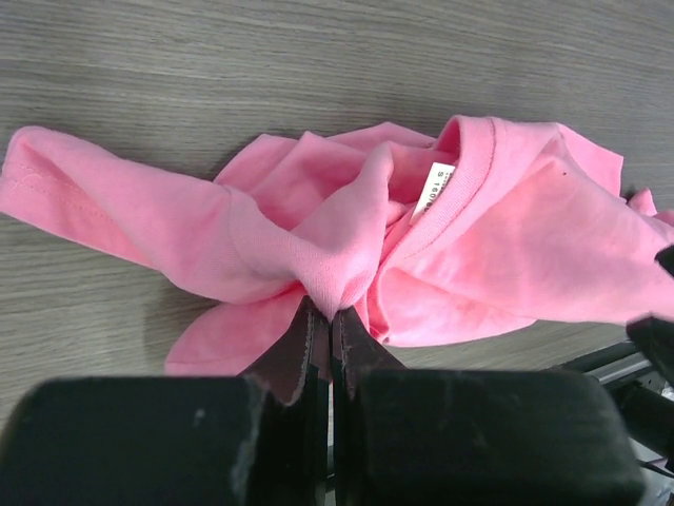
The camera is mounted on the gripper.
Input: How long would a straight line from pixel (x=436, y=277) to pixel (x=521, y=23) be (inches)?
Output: 7.1 inches
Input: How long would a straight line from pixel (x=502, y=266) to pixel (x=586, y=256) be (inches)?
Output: 2.3 inches
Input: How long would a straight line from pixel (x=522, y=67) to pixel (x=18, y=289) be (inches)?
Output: 12.5 inches
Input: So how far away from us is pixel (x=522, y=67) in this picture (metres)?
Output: 0.280 metres
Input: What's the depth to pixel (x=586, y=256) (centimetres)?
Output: 25.8 centimetres
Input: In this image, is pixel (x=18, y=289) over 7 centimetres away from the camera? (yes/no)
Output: yes
